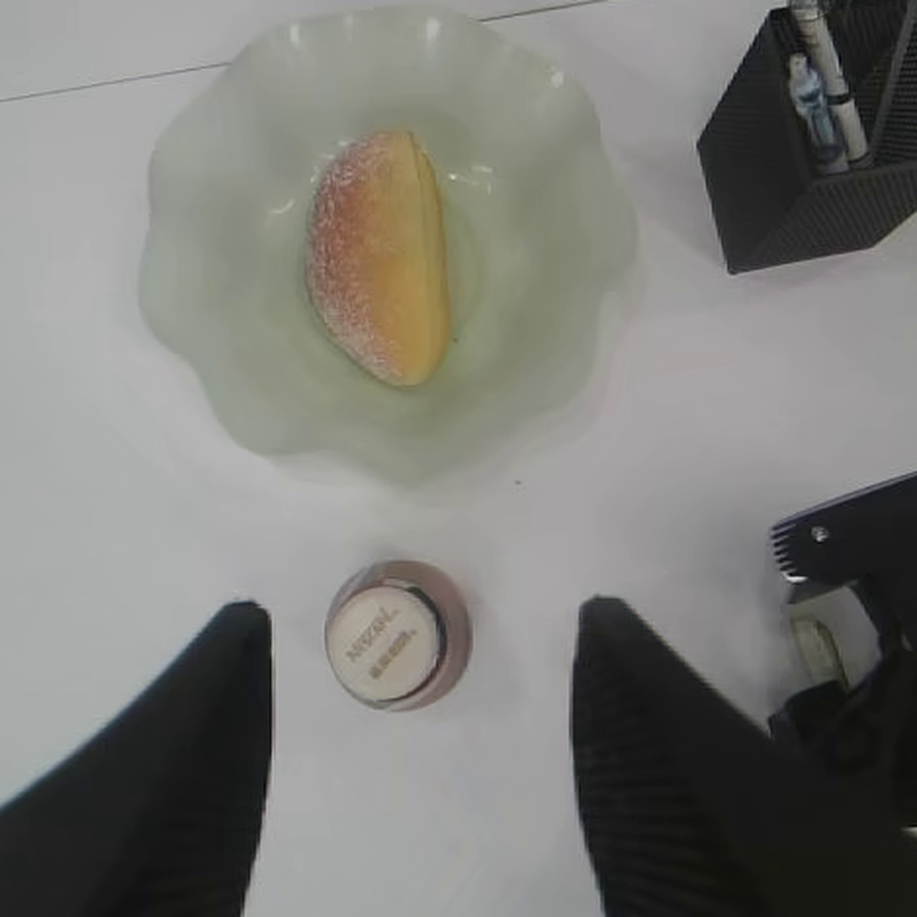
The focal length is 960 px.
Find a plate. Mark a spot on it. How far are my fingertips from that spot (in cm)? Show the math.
Where the fingertips would meet: at (424, 670), depth: about 12.0 cm
Plate: at (536, 204), depth: about 46.0 cm
Forward = object depth - fingertip depth = 46.0 - 12.0 = 34.0 cm
Right of the fingertips: about 6.0 cm
Down from the fingertips: about -13.3 cm
Distance = sqrt(forward^2 + right^2 + down^2) = sqrt(34.0^2 + 6.0^2 + (-13.3)^2) = 37.0 cm
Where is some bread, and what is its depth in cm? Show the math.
Location: (376, 270)
Edges: (366, 136), (385, 382)
Size in the image = sqrt((385 - 366)^2 + (382 - 136)^2) = 247 px
Real size: about 11.1 cm
Distance = focal length * real size / size in the image = 960 * 11.1 / 247 = 43.1 cm
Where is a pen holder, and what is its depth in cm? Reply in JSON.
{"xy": [781, 212], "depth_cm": 39.8}
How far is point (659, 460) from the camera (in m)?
0.454
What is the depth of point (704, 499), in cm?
44.9
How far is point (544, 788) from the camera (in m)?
0.427
